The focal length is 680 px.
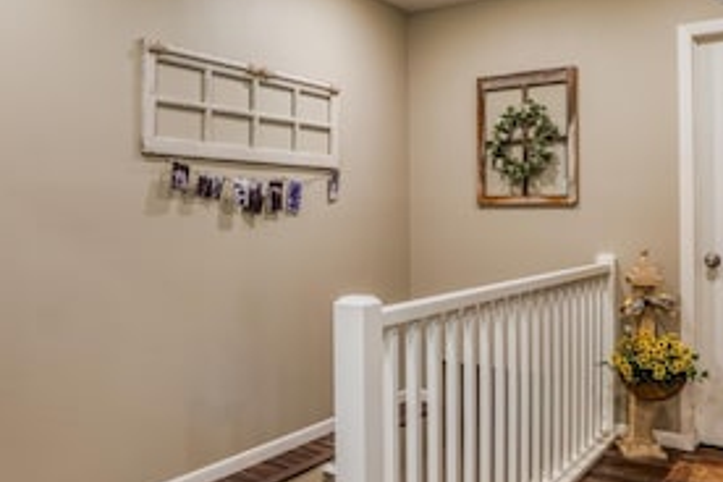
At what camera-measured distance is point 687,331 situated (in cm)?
367

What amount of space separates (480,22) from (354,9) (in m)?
0.78

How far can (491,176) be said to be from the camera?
4.16 m

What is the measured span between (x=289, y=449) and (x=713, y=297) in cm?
223

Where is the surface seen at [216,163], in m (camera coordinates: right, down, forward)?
(-0.66, -0.35, 2.96)

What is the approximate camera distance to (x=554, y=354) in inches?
120

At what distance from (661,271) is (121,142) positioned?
2.75 m

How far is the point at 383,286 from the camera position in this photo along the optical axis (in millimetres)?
4189

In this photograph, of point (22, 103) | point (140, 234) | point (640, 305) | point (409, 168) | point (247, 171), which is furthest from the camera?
point (409, 168)

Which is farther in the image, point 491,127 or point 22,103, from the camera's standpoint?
point 491,127

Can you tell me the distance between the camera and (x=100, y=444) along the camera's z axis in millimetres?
2480

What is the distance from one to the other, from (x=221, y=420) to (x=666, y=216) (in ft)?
7.99

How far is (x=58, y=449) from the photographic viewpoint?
233cm

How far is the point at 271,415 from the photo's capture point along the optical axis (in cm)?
331

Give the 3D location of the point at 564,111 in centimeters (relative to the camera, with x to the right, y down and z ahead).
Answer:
(107, -72, 391)

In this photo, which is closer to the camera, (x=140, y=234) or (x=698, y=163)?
(x=140, y=234)

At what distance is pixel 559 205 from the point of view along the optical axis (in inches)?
156

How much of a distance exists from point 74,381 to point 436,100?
280 cm

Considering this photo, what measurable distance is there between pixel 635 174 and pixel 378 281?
148cm

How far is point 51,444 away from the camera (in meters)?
2.31

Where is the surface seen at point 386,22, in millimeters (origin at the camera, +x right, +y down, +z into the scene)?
(121, -1351, 4194)

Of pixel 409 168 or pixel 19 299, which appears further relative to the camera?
pixel 409 168

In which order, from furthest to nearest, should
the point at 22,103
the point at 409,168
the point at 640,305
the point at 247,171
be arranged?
1. the point at 409,168
2. the point at 640,305
3. the point at 247,171
4. the point at 22,103
